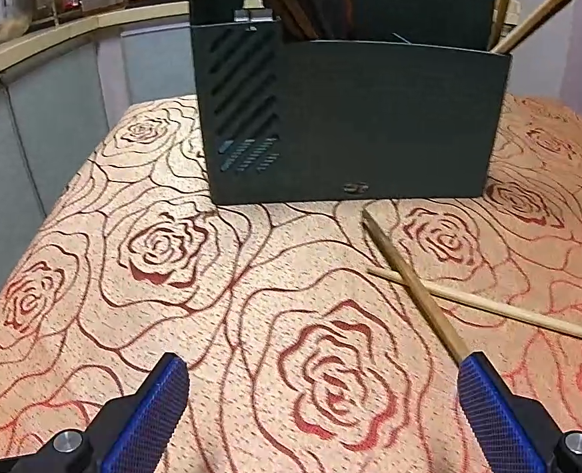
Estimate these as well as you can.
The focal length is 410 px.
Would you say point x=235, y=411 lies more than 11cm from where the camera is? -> Yes.
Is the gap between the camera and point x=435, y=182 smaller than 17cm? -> No.
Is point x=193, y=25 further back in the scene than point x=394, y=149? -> No.
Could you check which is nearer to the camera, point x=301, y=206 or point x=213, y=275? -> Point x=213, y=275.
